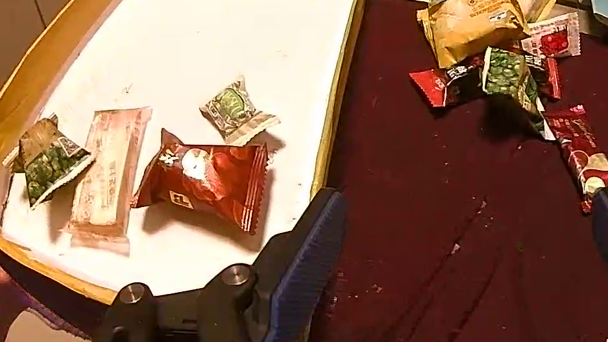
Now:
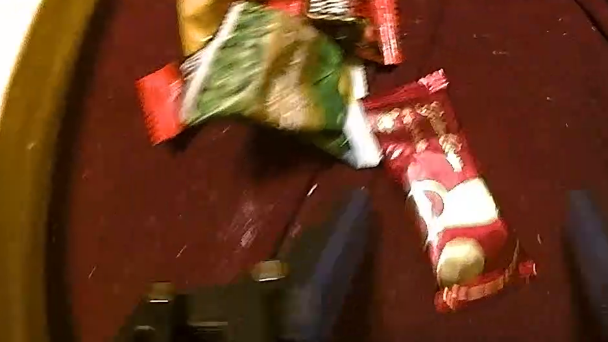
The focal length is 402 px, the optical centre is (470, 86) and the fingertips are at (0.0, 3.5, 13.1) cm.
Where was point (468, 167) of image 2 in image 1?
[598, 147]
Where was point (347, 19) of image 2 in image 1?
[541, 69]
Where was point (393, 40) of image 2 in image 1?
[557, 86]
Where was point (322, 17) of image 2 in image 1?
[531, 65]
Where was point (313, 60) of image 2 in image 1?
[529, 84]
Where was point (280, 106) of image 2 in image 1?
[522, 98]
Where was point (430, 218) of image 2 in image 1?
[580, 165]
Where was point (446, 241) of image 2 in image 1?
[589, 175]
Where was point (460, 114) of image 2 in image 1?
[592, 126]
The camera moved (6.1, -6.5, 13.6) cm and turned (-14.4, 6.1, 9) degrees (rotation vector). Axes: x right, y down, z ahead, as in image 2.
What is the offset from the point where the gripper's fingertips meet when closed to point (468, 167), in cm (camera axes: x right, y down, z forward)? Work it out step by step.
Match in image 1: (598, 147)
Lens distortion: small
Without the rotation = (598, 147) rotated by (14.4, -6.1, -9) degrees = (552, 28)
Disparity in y = 28 - 167 = -139 px
Pixels from centre = 28 - 86 = -58 px
Depth = (focal length · move down - pixels from centre · move ahead) / disparity = (402 · (-6.5) - (-58) · 13.6) / (-139) = (-2613 - (-788.8)) / (-139) = -1824.2 / (-139) = 13.1 cm
Right of the camera = (x - centre x) · depth / focal length = (468 - 470) · 13.1 / 402 = -0.1 cm
Down from the camera = (y - centre y) · depth / focal length = (167 - 86) · 13.1 / 402 = 2.6 cm
Offset = (right, down, depth) - fingertips = (-0.1, 2.6, 13.1) - (0.0, 3.5, 13.1) = (-0.1, -0.9, 0.0) cm
Would closing now pinch that exact spot? yes
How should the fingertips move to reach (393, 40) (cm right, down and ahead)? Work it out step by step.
Match in image 1: (557, 86)
Lens distortion: small
Without the rotation = (557, 86) rotated by (14.4, -6.1, -9) degrees = (506, -27)
Disparity in x = 506 - 393 = 113 px
Pixels from centre = 506 - 470 = 36 px
Depth = (focal length · move right - pixels from centre · move ahead) / disparity = (402 · 6.1 - 36 · 13.6) / 113 = (2452.2 - 489.6) / 113 = 1962.6 / 113 = 17.4 cm
Right of the camera = (x - centre x) · depth / focal length = (393 - 470) · 17.4 / 402 = -3.3 cm
Down from the camera = (y - centre y) · depth / focal length = (40 - 86) · 17.4 / 402 = -2.0 cm
Offset = (right, down, depth) - fingertips = (-3.3, -2.0, 17.4) - (0.0, 3.5, 13.1) = (-3.3, -5.5, 4.3) cm
Would closing now pinch that exact spot? no
